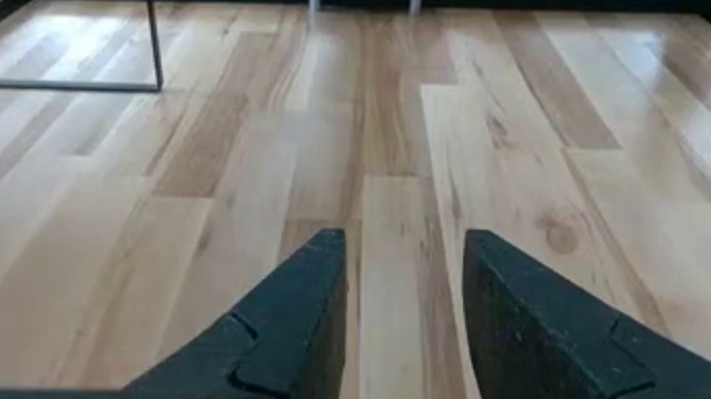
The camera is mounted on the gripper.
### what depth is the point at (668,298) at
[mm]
333 millimeters

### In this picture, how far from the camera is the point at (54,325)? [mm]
310 millimeters

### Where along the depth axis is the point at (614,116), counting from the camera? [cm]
50.0 centimeters

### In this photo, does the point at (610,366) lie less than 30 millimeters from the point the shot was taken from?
no

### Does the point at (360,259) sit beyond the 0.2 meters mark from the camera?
yes

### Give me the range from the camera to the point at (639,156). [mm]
452 millimeters

